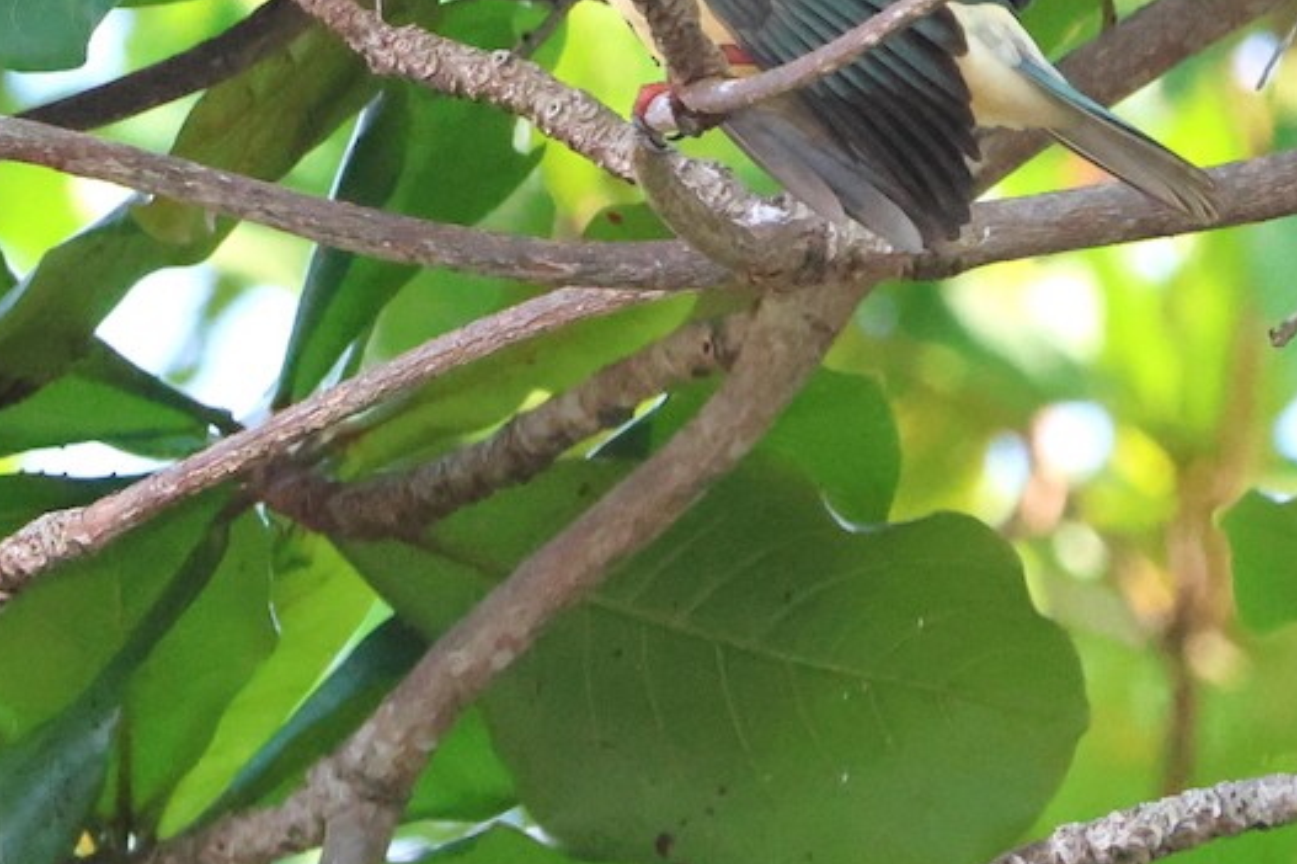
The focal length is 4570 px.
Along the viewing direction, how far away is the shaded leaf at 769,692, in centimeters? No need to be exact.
Close to 128 centimeters.
